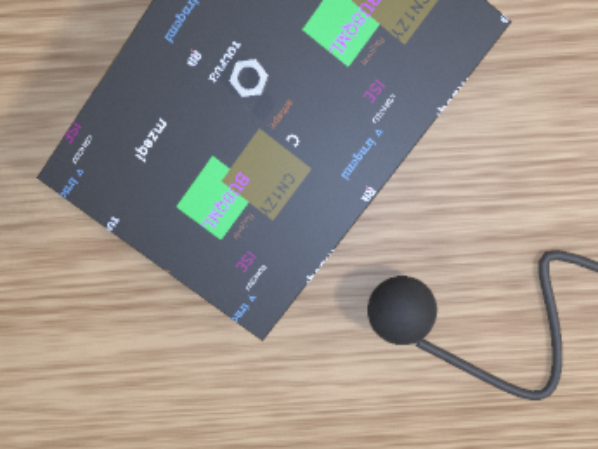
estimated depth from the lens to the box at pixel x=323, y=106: 336 millimetres.
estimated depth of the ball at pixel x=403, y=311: 382 millimetres.
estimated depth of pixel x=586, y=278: 413 millimetres.
